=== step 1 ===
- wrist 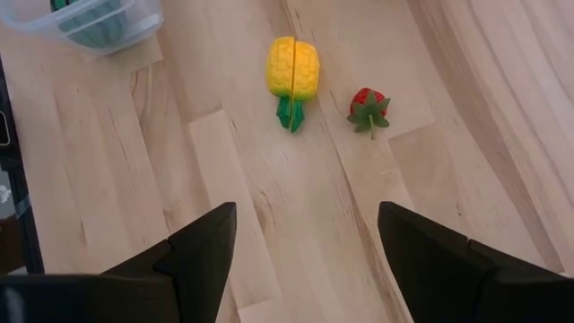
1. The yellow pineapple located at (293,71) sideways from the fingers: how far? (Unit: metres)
Left: 0.004 m.
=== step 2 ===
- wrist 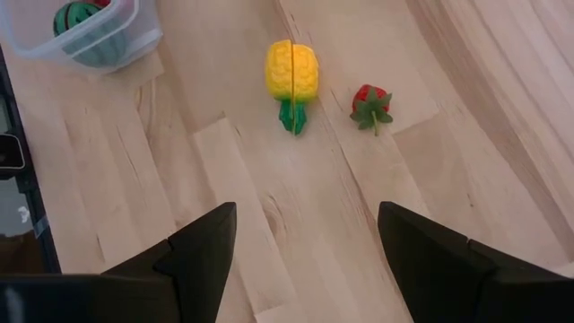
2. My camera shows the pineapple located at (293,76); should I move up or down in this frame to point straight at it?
Up.
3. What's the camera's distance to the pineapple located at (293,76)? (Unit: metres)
About 0.246 m.
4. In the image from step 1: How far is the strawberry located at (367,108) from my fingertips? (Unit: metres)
About 0.163 m.
